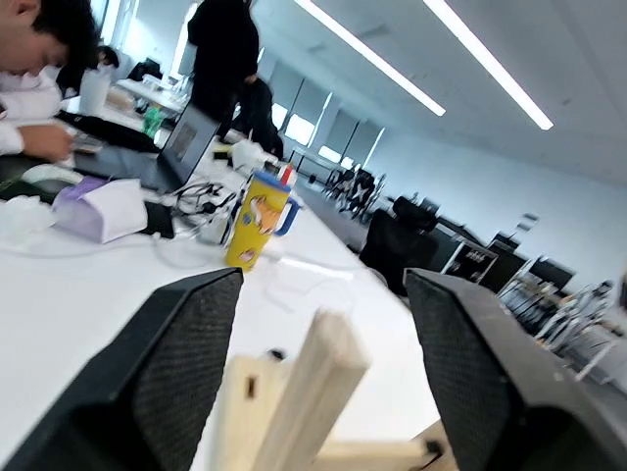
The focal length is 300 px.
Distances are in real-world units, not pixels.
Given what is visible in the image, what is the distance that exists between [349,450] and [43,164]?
88.8cm

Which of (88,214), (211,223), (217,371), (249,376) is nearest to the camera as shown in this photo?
(217,371)

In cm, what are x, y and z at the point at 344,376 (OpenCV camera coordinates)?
(1.1, 5.3, 13.2)

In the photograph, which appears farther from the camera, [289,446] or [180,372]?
[289,446]

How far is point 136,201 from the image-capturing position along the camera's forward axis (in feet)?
1.92

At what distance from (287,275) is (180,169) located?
51.7 cm

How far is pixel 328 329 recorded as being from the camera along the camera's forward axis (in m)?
0.14

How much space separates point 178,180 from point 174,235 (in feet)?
1.12

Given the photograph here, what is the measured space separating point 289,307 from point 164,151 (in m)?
0.83

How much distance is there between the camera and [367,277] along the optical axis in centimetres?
103.2

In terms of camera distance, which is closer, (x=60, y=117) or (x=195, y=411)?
(x=195, y=411)

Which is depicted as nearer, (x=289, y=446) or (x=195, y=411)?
(x=195, y=411)

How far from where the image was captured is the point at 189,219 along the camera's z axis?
763mm

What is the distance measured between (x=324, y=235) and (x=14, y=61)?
1026 millimetres

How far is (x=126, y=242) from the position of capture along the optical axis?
1.831 feet

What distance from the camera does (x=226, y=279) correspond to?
0.09 metres

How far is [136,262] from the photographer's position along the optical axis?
519 millimetres

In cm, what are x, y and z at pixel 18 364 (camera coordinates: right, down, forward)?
(-29.1, 10.3, 28.2)

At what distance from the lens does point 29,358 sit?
0.29 m

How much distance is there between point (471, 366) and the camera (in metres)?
0.06

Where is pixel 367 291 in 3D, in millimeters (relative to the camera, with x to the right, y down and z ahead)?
(146, 106, 901)

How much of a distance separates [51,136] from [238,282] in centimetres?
91.8

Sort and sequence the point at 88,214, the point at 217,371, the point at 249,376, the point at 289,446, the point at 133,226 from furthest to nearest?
1. the point at 133,226
2. the point at 88,214
3. the point at 249,376
4. the point at 289,446
5. the point at 217,371
